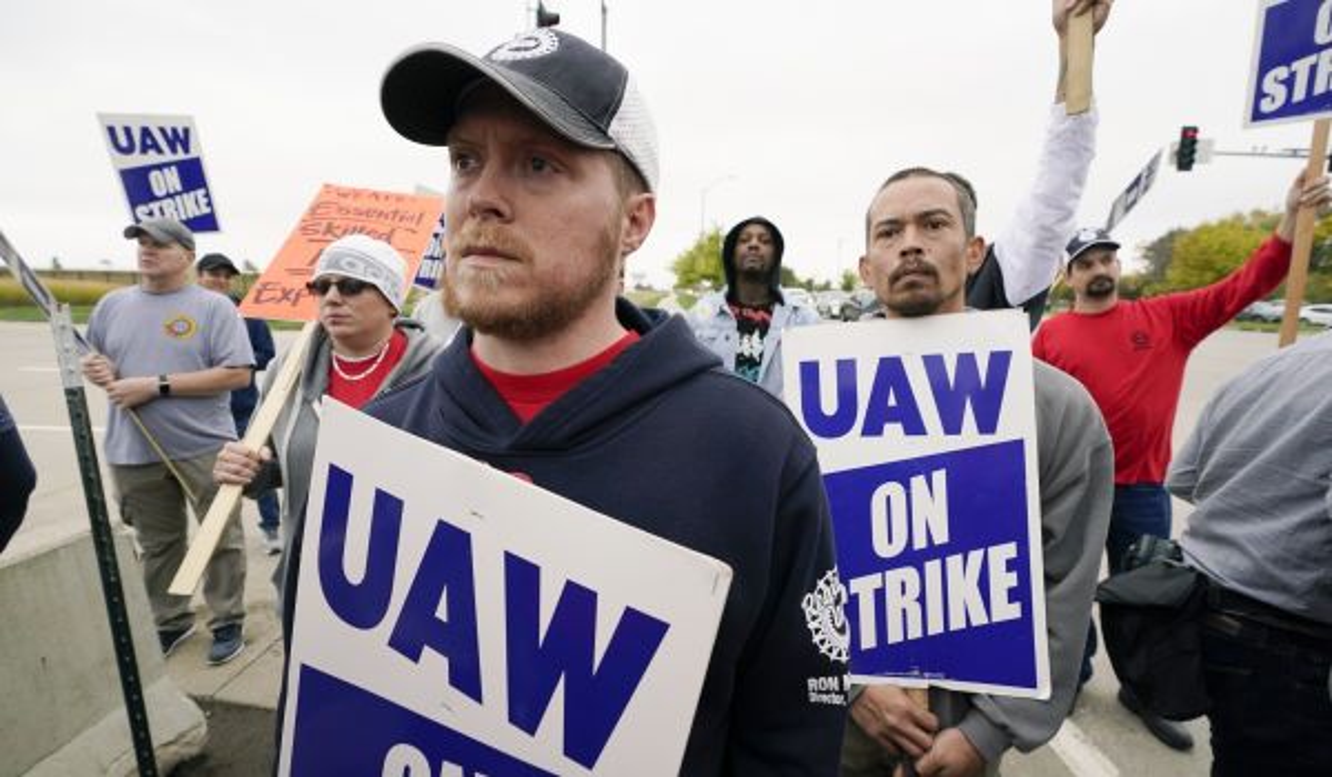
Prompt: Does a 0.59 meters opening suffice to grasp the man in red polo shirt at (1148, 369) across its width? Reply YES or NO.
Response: YES

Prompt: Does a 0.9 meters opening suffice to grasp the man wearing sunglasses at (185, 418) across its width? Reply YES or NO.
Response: YES

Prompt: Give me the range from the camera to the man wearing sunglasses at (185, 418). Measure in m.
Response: 2.6

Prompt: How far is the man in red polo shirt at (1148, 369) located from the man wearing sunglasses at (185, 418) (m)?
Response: 3.1

